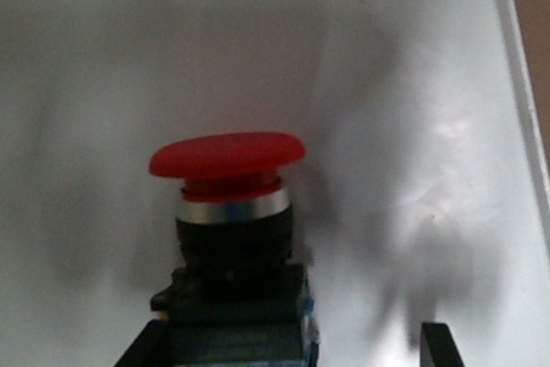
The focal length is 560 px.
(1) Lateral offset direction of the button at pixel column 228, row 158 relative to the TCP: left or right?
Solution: left
